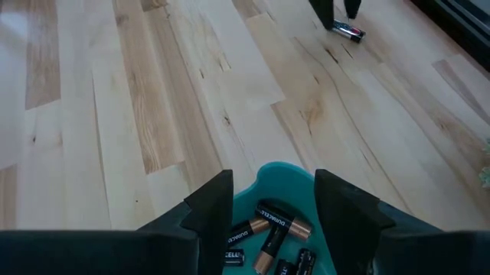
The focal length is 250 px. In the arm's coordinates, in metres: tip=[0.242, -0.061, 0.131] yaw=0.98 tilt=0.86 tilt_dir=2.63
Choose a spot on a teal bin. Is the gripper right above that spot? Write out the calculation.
Teal bin: at (285, 182)
Going straight down, the gripper lands at: (273, 226)
Offset right in the picture ~ 0.011 m
Offset up in the picture ~ 0.025 m
Picture right, in the arm's axes = (cos(yaw), sin(yaw)) = (cos(0.98), sin(0.98)) = (0.557, 0.830)
Picture up, in the arm's axes = (-sin(yaw), cos(yaw)) = (-0.830, 0.557)
Move = offset right * picture right + offset up * picture up = 0.011 * (0.557, 0.830) + 0.025 * (-0.830, 0.557) = (-0.015, 0.023) m
New position = tip + move = (0.242, -0.061) + (-0.015, 0.023) = (0.227, -0.038) m
Distance to move = sqrt((-0.015)**2 + 0.023**2) = 0.027 m
Lined up (within 0.02 m)? 0.027 >= 0.02, so no
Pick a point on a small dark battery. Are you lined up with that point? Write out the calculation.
Small dark battery: at (233, 254)
Going straight down, the gripper lands at: (273, 226)
Offset right in the picture ~ -0.035 m
Offset up in the picture ~ -0.022 m
Picture right, in the arm's axes = (cos(yaw), sin(yaw)) = (cos(0.98), sin(0.98)) = (0.557, 0.830)
Picture up, in the arm's axes = (-sin(yaw), cos(yaw)) = (-0.830, 0.557)
Move = offset right * picture right + offset up * picture up = -0.035 * (0.557, 0.830) + (-0.022) * (-0.830, 0.557) = (-0.001, -0.041) m
New position = tip + move = (0.242, -0.061) + (-0.001, -0.041) = (0.241, -0.102) m
Distance to move = sqrt((-0.001)**2 + (-0.041)**2) = 0.041 m
Lined up (within 0.02 m)? 0.041 >= 0.02, so no
